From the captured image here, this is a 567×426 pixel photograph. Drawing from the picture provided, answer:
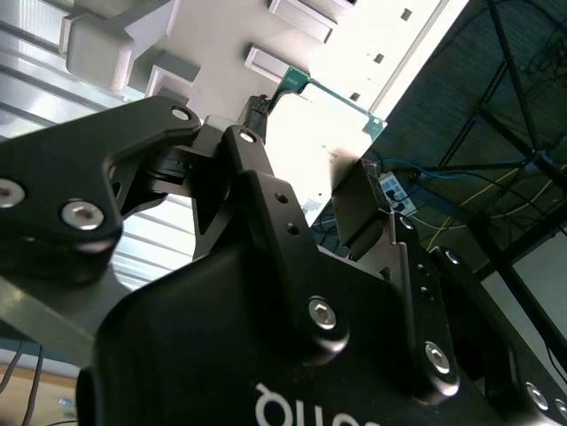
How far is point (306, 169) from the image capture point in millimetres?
154

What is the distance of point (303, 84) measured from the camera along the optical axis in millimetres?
134

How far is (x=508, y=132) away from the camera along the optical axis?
3.493 ft

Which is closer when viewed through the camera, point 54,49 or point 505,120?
point 54,49

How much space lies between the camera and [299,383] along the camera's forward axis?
6.3cm

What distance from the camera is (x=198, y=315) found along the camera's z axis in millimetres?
64

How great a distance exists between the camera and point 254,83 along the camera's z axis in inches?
12.79

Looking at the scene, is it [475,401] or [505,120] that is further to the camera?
[505,120]

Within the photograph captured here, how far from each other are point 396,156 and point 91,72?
4.138 ft

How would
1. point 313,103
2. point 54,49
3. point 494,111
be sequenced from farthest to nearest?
point 494,111
point 54,49
point 313,103

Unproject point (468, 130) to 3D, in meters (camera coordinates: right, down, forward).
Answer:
(0.660, -0.289, 1.233)

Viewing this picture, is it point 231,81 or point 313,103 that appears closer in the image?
point 313,103

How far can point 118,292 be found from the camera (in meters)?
0.07

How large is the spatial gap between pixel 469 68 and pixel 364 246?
1.24 metres

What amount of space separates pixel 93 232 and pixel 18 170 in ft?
0.06

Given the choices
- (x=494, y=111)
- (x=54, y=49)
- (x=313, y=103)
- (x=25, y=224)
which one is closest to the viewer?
(x=25, y=224)

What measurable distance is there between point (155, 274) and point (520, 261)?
1.23m

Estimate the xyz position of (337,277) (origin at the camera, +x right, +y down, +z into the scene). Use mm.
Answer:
(15, 17, 91)

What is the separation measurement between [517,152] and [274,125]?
145.1 cm

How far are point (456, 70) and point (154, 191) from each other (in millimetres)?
1263

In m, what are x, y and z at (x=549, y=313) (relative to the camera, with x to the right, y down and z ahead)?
(0.877, 0.333, 1.134)

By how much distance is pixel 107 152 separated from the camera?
7.9 cm

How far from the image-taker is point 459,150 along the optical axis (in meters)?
1.28
